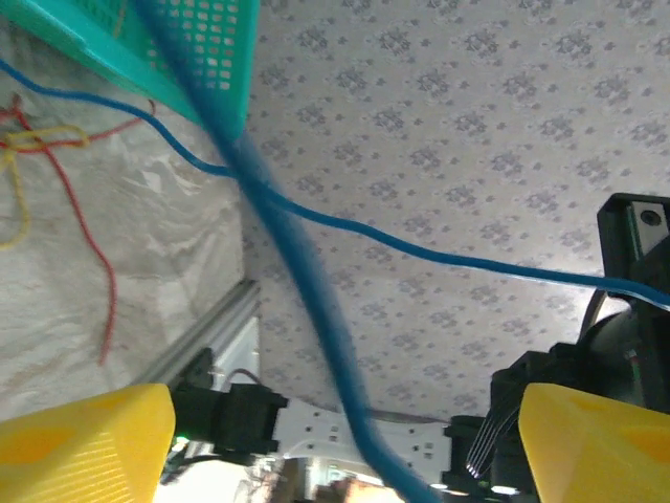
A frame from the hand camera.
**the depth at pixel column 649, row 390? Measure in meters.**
0.096 m

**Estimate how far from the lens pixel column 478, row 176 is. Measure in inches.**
26.4 in

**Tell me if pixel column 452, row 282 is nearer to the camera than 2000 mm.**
Yes

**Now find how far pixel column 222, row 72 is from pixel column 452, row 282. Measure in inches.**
20.5 in

